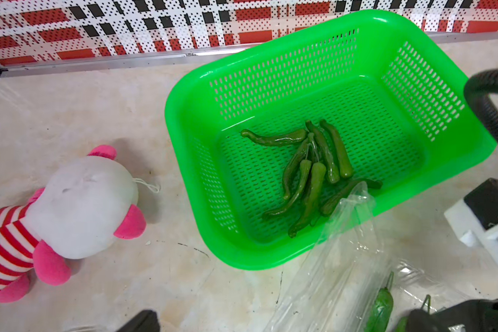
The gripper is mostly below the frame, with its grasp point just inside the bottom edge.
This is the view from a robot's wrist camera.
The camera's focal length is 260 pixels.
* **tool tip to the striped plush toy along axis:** 0.182 metres
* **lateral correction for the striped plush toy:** left
